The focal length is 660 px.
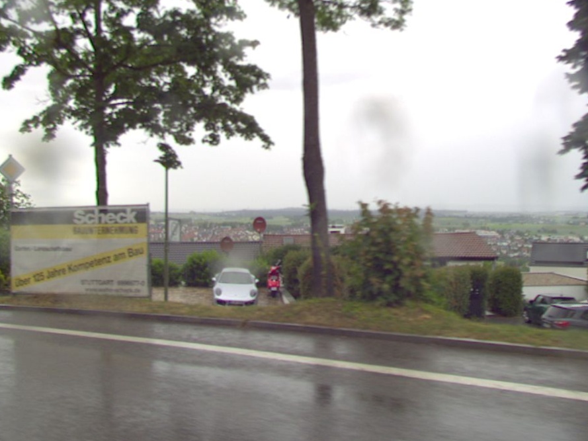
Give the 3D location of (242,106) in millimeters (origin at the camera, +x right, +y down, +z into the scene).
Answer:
(-1171, -2507, 14942)

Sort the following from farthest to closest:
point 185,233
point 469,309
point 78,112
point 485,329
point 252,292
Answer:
point 252,292 → point 185,233 → point 78,112 → point 469,309 → point 485,329

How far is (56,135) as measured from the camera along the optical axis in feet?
54.0

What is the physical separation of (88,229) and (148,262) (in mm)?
1572

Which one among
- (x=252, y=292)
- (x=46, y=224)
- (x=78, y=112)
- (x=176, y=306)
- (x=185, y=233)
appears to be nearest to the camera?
(x=176, y=306)

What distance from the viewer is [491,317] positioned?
8194 millimetres

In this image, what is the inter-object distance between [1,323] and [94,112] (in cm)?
490

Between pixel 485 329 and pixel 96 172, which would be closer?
pixel 485 329

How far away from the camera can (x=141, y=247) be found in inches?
508

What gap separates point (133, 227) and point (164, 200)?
180 inches

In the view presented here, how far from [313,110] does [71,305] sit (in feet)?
19.0

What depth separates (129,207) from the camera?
1305cm

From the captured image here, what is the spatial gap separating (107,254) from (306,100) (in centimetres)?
538

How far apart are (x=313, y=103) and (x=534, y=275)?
3385cm

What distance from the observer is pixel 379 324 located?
8460 mm

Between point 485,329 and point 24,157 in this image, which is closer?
point 485,329

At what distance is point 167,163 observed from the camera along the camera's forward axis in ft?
50.0

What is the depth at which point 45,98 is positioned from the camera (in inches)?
623

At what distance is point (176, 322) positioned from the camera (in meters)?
10.1

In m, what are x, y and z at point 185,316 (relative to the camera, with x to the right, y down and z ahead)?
(-1.69, 1.45, 10.29)

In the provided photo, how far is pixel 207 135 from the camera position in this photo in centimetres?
1674

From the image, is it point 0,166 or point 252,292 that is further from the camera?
point 252,292

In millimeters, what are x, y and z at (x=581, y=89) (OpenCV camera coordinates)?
(6008, -2662, 13785)
